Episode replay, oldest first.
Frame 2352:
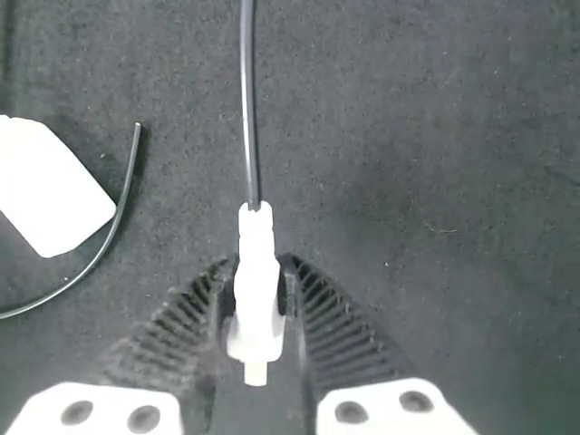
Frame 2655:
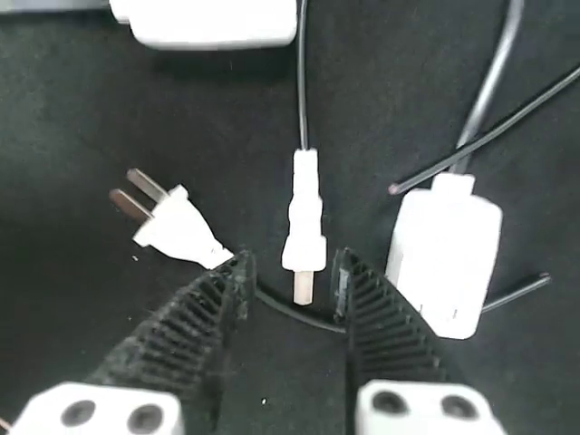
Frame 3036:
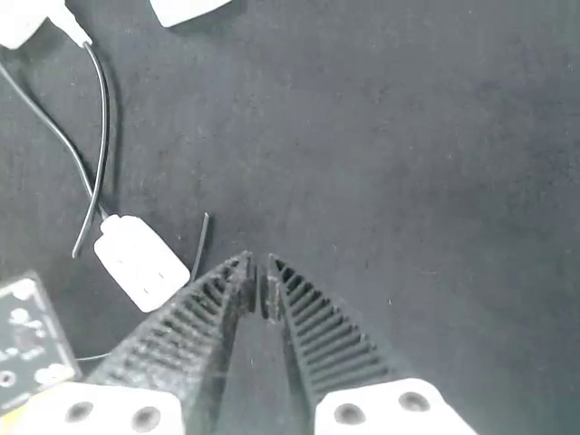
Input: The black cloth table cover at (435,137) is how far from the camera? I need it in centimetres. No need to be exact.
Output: approximately 24 cm
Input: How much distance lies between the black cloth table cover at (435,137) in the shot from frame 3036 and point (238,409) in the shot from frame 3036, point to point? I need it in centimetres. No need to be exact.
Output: approximately 19 cm
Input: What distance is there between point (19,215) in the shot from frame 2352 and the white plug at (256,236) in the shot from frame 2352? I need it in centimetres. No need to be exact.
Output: approximately 10 cm
